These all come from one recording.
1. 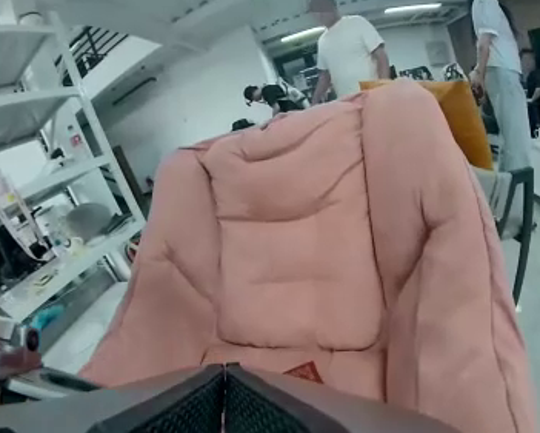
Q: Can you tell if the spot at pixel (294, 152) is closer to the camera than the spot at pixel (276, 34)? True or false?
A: true
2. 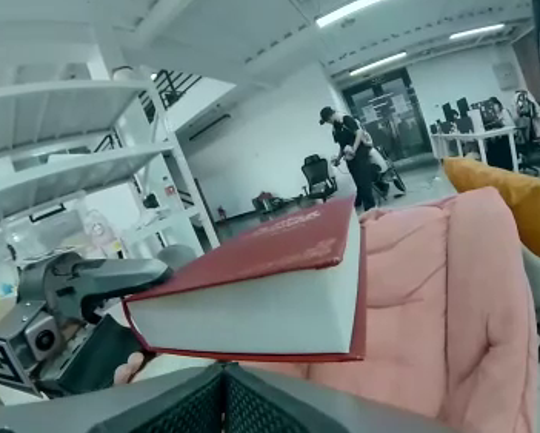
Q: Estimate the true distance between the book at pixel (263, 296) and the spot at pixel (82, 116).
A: 1.7 m
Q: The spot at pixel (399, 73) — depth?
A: 4.9 m
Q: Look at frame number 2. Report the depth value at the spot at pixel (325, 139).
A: 4.6 m
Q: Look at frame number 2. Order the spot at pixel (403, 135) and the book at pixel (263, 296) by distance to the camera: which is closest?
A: the book at pixel (263, 296)
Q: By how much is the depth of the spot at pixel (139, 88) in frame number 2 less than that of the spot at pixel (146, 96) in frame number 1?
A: 3.2 m
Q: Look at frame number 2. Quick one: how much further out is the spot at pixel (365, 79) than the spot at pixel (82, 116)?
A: 4.1 m
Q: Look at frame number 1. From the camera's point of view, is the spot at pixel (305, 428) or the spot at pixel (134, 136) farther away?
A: the spot at pixel (134, 136)
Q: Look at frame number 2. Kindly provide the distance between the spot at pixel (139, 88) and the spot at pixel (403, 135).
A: 5.7 m
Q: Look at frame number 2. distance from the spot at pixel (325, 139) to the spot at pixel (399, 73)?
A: 2.7 m
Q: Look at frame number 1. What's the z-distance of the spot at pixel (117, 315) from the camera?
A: 0.4 m
